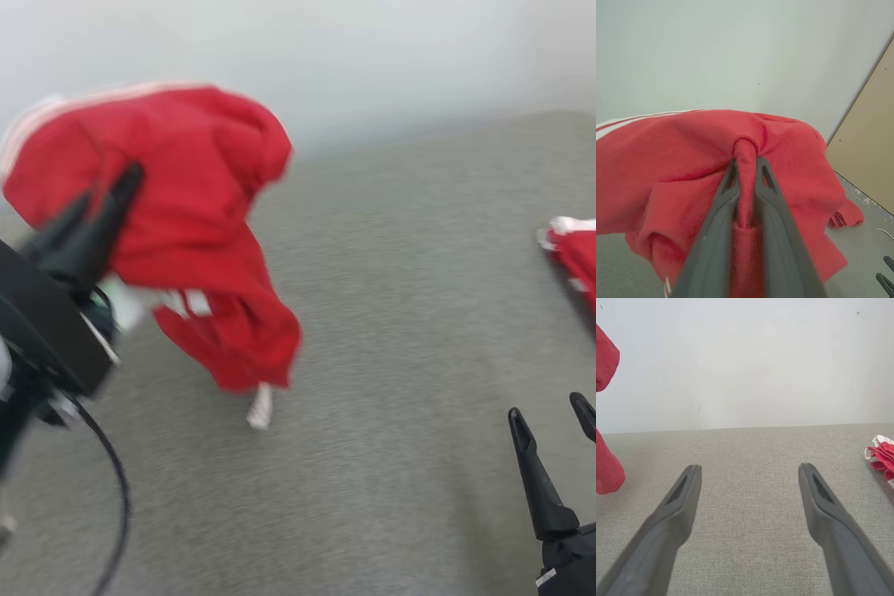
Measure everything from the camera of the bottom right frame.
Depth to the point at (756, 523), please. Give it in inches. ~9.7 in.
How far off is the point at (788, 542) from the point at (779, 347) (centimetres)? ~47.3 cm.
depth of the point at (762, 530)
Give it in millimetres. ~239 mm.
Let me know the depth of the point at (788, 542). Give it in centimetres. ~22.5 cm.
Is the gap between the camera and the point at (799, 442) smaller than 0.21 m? Nope.
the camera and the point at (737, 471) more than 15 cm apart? Yep.
